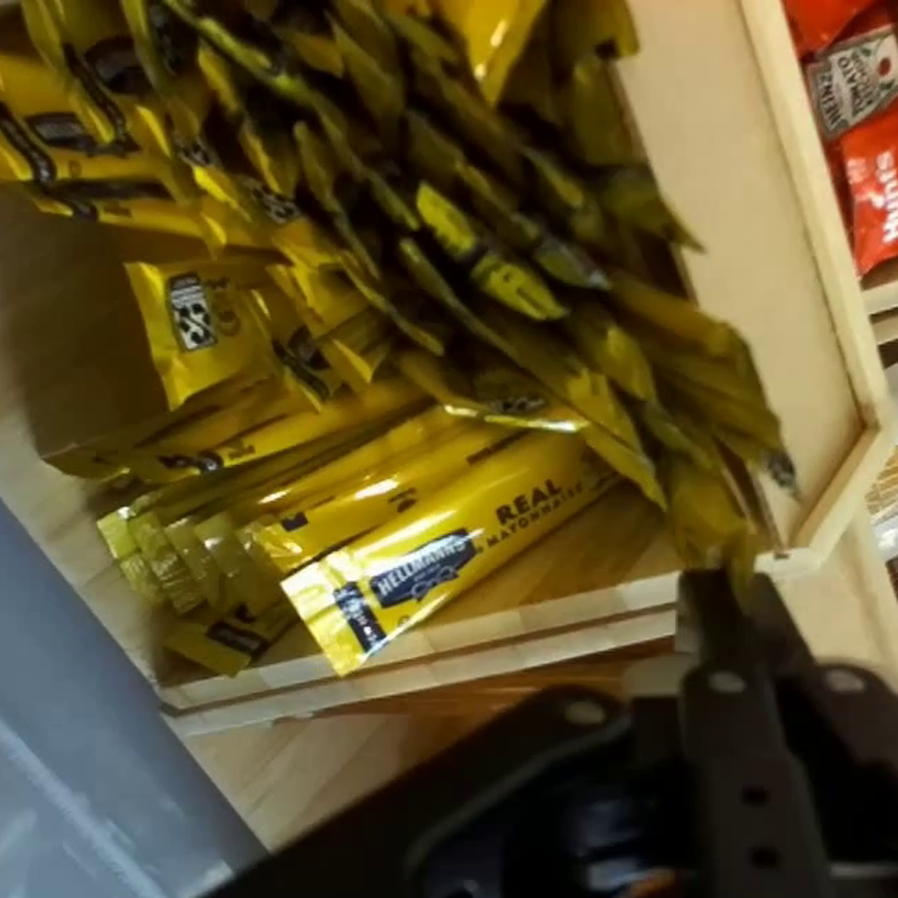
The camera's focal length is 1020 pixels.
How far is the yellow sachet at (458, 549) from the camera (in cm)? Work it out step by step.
Actual size ≈ 2.2 cm
Edge pixels: (426, 503), (480, 580)
Apparent size = √((480 - 426)² + (580 - 503)²) = 94 px
Distance = focal length · actual size / apparent size = 1020 · 2.2 / 94 = 23.9 cm
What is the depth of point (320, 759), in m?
0.318
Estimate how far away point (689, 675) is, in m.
0.131
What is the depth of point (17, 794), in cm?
29.3
